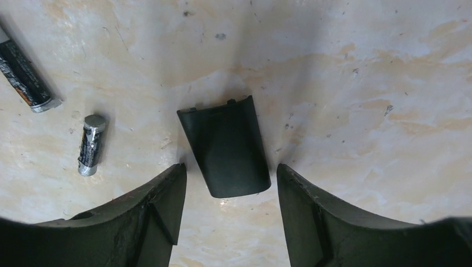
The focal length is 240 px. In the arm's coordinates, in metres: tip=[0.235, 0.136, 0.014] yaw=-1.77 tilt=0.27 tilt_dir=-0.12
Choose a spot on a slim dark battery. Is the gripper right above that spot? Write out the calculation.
Slim dark battery: at (96, 122)
Spot straight below the gripper: (229, 168)
Error right in the picture: about -0.069 m
Error up in the picture: about 0.035 m
Picture right, in the arm's axes = (cos(yaw), sin(yaw)) = (cos(-1.77), sin(-1.77)) = (-0.198, -0.980)
Picture up, in the arm's axes = (-sin(yaw), cos(yaw)) = (0.980, -0.198)
Move = error right * picture right + error up * picture up = -0.069 * (-0.198, -0.980) + 0.035 * (0.980, -0.198) = (0.048, 0.061) m
Target = tip + move = (0.235, 0.136) + (0.048, 0.061) = (0.283, 0.197) m
Length of the move = sqrt(0.048^2 + 0.061^2) = 0.078 m
Lined up (within 0.02 m)? 0.078 >= 0.02, so no
